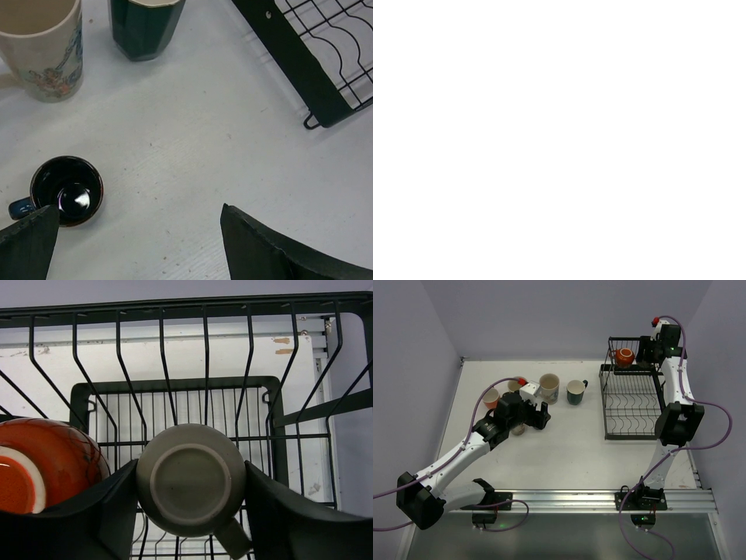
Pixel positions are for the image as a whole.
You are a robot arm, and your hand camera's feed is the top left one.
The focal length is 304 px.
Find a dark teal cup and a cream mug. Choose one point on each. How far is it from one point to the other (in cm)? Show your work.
Dark teal cup: pixel (148, 18), depth ≈ 29.4 cm
Cream mug: pixel (28, 38), depth ≈ 23.0 cm
Difference across the image ≈ 10.3 cm
Depth difference = 29.4 - 23.0 = 6.4 cm
Straight-line distance = sqrt(difference across the image^2 + depth difference^2) = sqrt(10.3^2 + 6.4^2) = 12.1 cm
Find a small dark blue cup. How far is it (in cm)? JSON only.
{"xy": [66, 192], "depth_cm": 33.3}
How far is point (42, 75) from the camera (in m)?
0.286
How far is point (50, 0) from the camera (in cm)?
27.9
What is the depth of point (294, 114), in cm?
39.9
